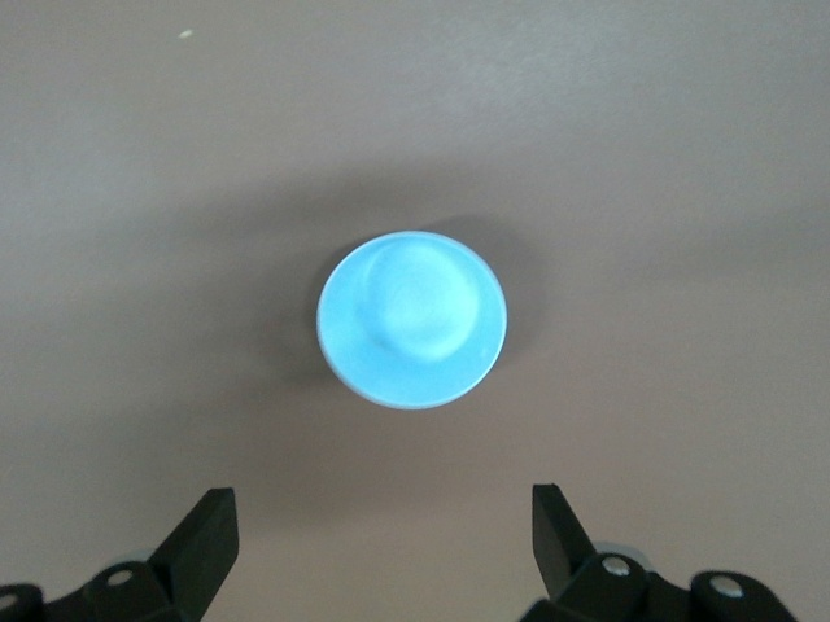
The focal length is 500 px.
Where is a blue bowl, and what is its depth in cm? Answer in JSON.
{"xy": [410, 310], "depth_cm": 36.5}
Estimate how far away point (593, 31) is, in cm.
30.0
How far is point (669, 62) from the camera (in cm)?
30.5
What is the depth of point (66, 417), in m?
0.405
